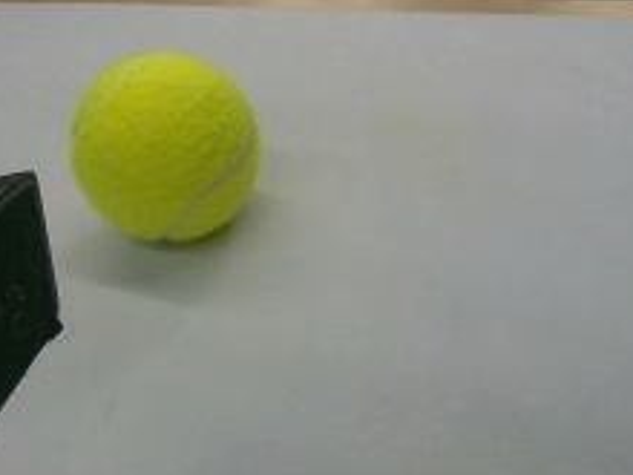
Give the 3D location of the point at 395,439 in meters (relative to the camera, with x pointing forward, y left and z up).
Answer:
(0.157, -0.019, -0.049)

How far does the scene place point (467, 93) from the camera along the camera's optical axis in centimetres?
30.5

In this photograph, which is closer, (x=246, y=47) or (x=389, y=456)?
(x=389, y=456)

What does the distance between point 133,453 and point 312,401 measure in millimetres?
47

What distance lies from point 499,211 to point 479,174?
27 millimetres

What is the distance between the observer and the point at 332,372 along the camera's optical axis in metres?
0.175

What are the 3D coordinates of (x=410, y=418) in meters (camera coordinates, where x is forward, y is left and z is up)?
(0.161, -0.024, -0.046)

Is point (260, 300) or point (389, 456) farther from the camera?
point (260, 300)

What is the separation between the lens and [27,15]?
49.0 cm

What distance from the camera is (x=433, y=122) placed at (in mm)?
285

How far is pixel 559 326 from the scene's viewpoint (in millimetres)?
178

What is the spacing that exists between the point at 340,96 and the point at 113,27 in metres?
0.220

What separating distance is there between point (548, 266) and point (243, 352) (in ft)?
0.321

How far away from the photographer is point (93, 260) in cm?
22.7

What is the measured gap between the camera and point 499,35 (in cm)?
36.1

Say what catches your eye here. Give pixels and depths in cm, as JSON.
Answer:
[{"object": "ball", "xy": [168, 148], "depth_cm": 19.1}]

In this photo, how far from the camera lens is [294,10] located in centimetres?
44.2

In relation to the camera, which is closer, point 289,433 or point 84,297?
point 289,433
